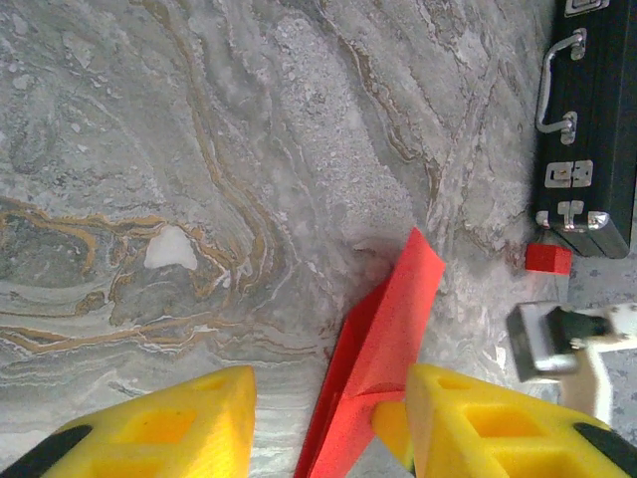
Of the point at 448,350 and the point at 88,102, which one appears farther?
the point at 448,350

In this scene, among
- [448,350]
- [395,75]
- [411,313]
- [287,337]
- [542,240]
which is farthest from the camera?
[542,240]

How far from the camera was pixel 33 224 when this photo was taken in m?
0.124

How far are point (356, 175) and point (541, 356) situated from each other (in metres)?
0.140

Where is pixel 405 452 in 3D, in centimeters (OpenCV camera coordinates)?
(4.1, 10.5, 19.1)

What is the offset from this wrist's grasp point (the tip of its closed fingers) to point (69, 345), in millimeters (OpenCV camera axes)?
(-89, 1, 40)

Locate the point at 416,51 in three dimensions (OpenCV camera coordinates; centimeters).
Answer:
(6.3, -12.8, 26.4)

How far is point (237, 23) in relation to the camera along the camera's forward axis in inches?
6.68

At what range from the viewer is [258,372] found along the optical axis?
19.0cm

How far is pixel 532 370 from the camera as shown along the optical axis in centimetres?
20.9

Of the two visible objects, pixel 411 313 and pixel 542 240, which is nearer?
pixel 411 313

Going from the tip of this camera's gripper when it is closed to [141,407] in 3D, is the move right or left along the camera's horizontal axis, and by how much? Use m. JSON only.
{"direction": "left", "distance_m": 0.034}

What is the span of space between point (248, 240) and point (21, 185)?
86 mm

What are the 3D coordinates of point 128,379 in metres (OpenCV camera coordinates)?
(-0.074, 0.053, 0.148)

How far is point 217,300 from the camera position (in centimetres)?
17.2

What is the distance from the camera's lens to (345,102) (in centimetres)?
22.0

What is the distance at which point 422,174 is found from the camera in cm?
27.8

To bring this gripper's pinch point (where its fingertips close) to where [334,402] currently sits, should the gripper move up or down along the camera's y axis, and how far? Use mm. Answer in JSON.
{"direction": "down", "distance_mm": 54}

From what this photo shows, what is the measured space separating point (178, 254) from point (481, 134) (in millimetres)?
283

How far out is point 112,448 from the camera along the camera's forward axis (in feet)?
0.191

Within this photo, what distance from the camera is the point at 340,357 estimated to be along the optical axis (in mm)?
222

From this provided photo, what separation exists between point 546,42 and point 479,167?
222 mm

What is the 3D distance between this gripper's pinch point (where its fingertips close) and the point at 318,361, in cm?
13.0

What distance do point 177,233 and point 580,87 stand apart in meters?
0.439

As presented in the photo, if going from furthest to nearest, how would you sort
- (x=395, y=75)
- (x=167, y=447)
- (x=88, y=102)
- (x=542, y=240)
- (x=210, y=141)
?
(x=542, y=240), (x=395, y=75), (x=210, y=141), (x=88, y=102), (x=167, y=447)

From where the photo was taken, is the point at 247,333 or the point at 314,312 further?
the point at 314,312

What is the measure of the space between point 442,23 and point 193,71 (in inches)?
8.23
